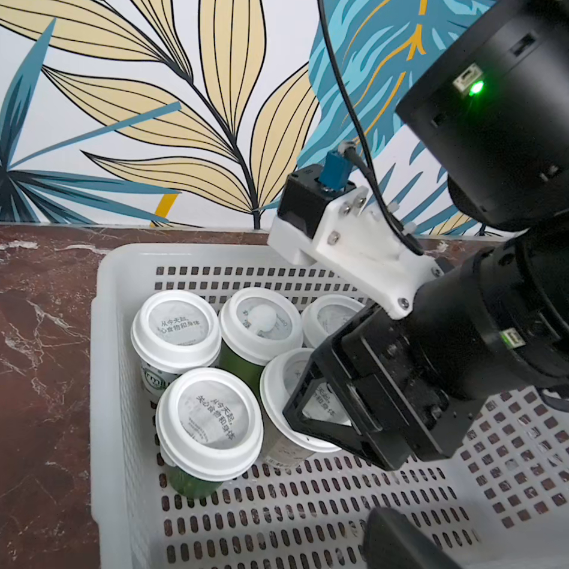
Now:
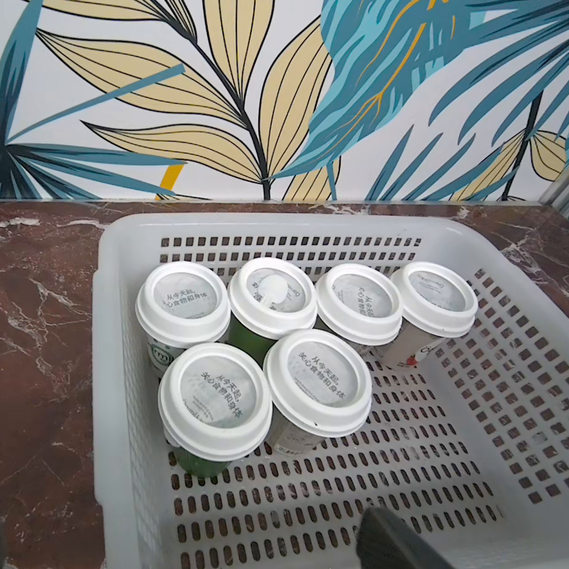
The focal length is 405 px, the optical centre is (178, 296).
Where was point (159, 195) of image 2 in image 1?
[154, 222]
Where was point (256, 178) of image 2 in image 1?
[247, 209]
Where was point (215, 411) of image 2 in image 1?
[210, 433]
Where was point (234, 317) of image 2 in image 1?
[225, 344]
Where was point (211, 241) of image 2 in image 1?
[203, 271]
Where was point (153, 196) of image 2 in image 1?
[148, 223]
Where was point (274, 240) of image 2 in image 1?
[263, 270]
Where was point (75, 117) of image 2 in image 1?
[76, 147]
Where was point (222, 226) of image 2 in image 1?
[214, 257]
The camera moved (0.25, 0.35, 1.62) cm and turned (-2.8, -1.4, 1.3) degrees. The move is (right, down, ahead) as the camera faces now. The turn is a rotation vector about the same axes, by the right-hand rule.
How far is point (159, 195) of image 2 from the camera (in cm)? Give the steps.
Same point in image 1: (154, 222)
Lens distortion: small, but non-square pixels can throw off triangulation
Depth by eye ≈ 55.6 cm
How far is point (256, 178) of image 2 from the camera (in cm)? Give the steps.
Same point in image 1: (247, 209)
Lens distortion: small, but non-square pixels can throw off triangulation
Depth by eye ≈ 57.0 cm
